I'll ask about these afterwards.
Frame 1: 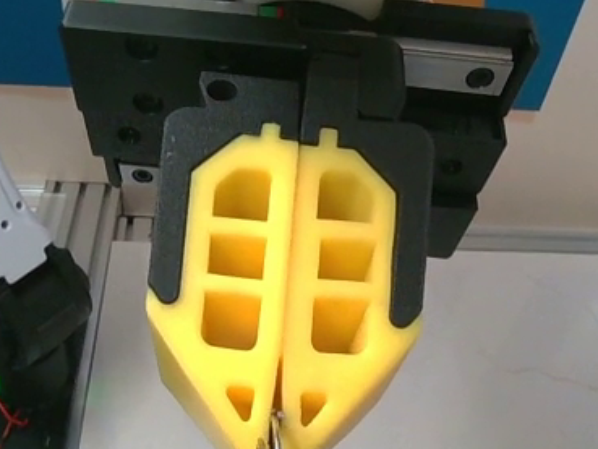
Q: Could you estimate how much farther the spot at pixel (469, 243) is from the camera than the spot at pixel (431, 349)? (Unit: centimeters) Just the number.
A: 18.7
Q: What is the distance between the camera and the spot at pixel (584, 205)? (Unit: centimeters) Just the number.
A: 88.9
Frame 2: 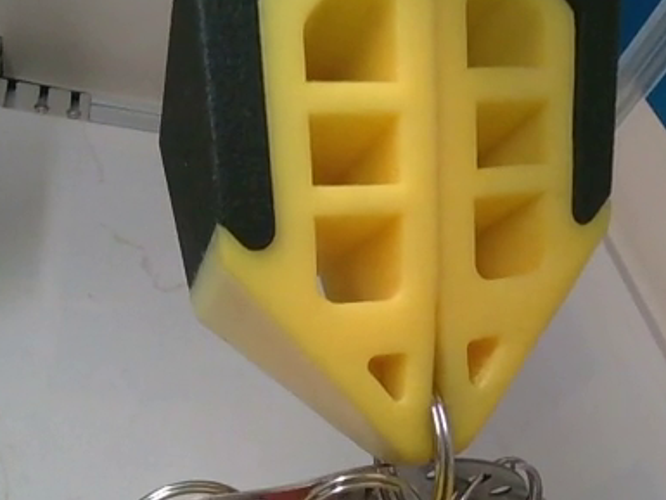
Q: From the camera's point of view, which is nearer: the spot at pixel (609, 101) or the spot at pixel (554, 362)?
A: spot at pixel (609, 101)
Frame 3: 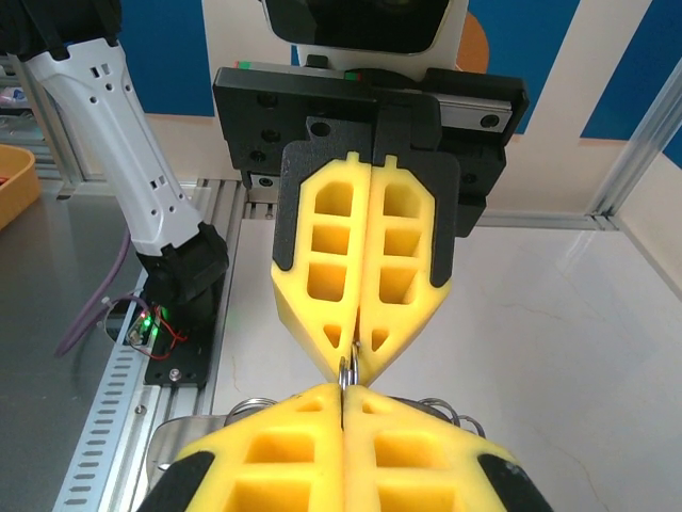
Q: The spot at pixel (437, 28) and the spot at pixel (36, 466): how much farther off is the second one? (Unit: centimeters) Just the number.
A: 30.2
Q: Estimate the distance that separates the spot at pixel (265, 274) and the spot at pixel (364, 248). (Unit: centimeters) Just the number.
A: 51.5
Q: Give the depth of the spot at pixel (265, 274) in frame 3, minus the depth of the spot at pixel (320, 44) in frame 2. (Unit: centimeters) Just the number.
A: 54.1
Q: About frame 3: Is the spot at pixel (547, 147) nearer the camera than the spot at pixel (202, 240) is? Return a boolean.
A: false
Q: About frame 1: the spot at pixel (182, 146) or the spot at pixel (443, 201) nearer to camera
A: spot at pixel (182, 146)
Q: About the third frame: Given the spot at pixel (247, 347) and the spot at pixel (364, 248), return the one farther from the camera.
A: spot at pixel (247, 347)
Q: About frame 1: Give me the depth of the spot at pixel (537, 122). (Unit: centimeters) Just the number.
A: 79.3
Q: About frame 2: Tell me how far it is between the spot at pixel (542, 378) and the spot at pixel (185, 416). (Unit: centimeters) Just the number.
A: 35.1
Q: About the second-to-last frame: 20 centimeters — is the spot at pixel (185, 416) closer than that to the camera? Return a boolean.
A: false
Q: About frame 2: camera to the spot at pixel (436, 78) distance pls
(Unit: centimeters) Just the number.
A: 7.8
